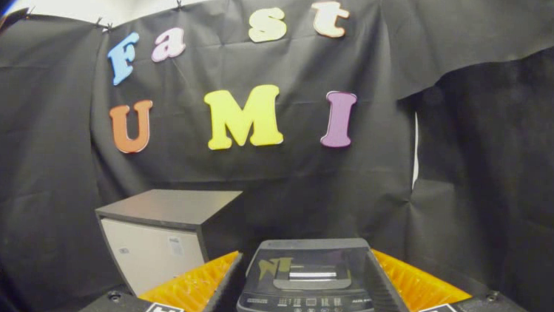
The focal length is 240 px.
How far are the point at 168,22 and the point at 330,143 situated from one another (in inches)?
48.37

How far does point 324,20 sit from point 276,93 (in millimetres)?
531

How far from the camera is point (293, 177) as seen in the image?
3.680 feet

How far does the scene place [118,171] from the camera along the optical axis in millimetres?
1163

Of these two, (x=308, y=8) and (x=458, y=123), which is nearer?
(x=458, y=123)

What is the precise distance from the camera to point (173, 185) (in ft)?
3.860

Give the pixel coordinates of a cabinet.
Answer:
(163,237)

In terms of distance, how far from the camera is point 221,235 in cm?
60.1

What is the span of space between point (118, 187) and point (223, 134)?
76.0 centimetres

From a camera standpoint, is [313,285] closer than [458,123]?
Yes

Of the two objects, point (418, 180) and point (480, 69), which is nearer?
point (480, 69)

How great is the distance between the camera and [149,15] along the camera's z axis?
1.041m

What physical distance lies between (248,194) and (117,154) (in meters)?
0.825

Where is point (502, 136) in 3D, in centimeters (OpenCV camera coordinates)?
(61.7, -7.1, 43.2)

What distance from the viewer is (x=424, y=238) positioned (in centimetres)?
82.1

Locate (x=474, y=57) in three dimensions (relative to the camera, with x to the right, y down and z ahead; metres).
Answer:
(0.487, -0.302, 0.394)

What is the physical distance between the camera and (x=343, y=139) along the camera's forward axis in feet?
3.502

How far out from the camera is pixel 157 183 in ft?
3.876
